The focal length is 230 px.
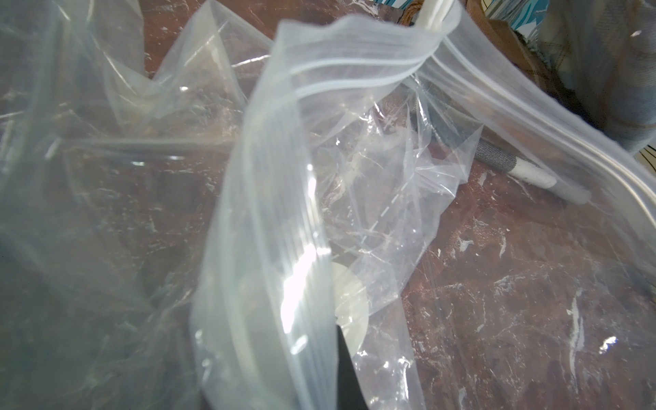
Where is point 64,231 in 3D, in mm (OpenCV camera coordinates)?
(-142, 14, 123)

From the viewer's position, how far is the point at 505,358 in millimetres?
199

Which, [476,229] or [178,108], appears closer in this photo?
[178,108]

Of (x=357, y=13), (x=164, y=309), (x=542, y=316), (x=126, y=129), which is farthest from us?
(x=357, y=13)

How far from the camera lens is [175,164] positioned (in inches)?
6.25

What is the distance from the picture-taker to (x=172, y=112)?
0.564 feet

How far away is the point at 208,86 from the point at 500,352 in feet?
1.078

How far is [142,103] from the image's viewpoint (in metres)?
0.166

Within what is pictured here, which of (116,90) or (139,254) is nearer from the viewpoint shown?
(139,254)

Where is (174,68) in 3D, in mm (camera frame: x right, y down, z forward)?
(-126, -104, 188)

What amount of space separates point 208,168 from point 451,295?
224mm

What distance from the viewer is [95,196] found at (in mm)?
134

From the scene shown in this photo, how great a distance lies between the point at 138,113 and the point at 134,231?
82 millimetres

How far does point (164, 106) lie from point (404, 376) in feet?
0.829

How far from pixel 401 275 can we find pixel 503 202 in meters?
0.204

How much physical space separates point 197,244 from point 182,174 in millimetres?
48

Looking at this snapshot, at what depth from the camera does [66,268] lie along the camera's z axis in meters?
0.118

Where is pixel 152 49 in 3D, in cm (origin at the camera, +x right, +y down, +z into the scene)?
(-14.5, -12.0, 18.9)

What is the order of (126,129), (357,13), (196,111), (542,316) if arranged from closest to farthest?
(126,129)
(196,111)
(542,316)
(357,13)

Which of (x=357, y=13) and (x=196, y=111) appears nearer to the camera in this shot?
(x=196, y=111)

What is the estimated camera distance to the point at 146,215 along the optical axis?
0.461 feet

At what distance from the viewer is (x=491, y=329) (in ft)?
0.674

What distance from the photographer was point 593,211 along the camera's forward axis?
39.1 cm
